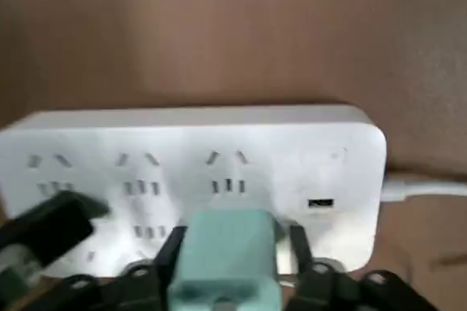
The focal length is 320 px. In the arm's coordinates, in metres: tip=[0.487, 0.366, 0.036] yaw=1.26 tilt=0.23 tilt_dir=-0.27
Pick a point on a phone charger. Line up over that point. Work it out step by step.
Phone charger: pixel (228, 260)
Where the gripper would land: (240, 238)
Error right in the image ≈ -0.003 m
Error up in the image ≈ 0.018 m, ignoring height (the point only appears below the landing spot because of the viewpoint)
Image right, in the arm's axes = (cos(yaw), sin(yaw)) = (cos(1.26), sin(1.26)) = (0.306, 0.952)
Image up, in the arm's axes = (-sin(yaw), cos(yaw)) = (-0.952, 0.306)
Move = error right * image right + error up * image up = -0.003 * (0.306, 0.952) + 0.018 * (-0.952, 0.306) = (-0.018, 0.003) m
New position = tip + move = (0.487, 0.366) + (-0.018, 0.003) = (0.469, 0.369) m
Length of the move = sqrt((-0.018)^2 + 0.003^2) = 0.018 m
Lined up before moving (within 0.02 m)? 0.018 < 0.02, so yes
